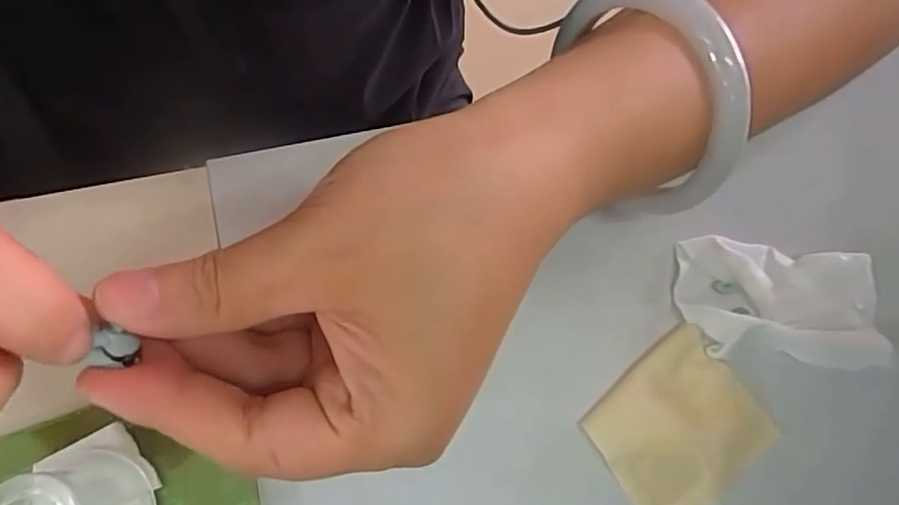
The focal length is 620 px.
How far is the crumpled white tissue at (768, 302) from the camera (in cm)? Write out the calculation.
Opposite edges: (672, 290), (875, 313)
Physical span ≈ 6.8 cm
Apparent span = sqrt((875 - 672)^2 + (313 - 290)^2) = 204 px
Distance from the camera = focal length * physical span / apparent span = 620 * 6.8 / 204 = 20.7 cm
